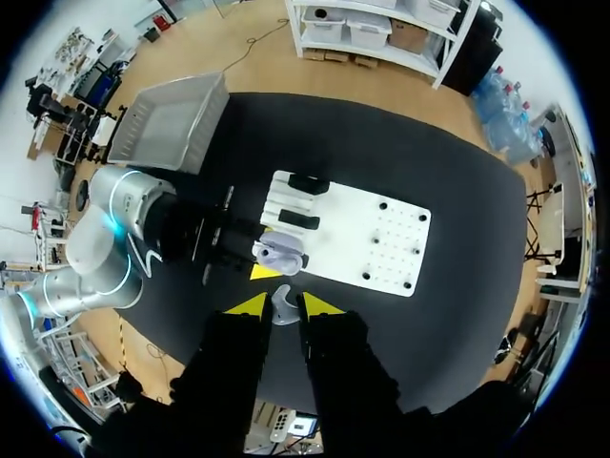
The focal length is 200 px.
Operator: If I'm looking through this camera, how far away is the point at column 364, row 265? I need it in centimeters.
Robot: The point at column 364, row 265 is at a depth of 31.3 cm.
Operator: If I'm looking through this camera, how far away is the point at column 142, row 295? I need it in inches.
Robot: The camera sees the point at column 142, row 295 at a depth of 15.1 in.
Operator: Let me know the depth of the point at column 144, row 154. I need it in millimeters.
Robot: The camera sees the point at column 144, row 154 at a depth of 432 mm.
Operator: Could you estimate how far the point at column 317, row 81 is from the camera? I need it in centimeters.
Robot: Along the camera's viewing axis, the point at column 317, row 81 is 120.1 cm out.
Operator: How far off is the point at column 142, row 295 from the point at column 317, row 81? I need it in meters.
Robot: The estimated distance from the point at column 142, row 295 to the point at column 317, row 81 is 1.568 m.
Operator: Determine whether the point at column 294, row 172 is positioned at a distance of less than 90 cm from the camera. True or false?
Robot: True
